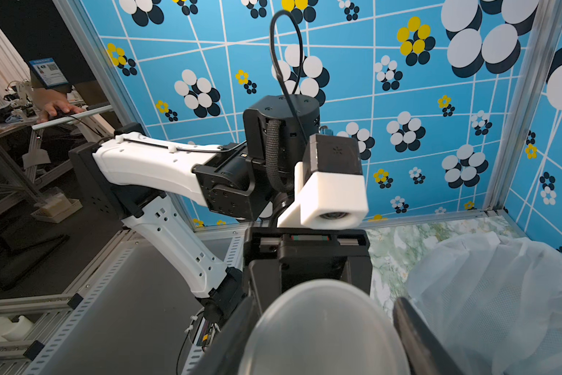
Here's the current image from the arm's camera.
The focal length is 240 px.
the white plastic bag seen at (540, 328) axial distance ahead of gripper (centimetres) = 15
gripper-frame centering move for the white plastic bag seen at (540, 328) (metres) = right: 0.30, down: 0.24
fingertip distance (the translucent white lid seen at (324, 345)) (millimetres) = 15
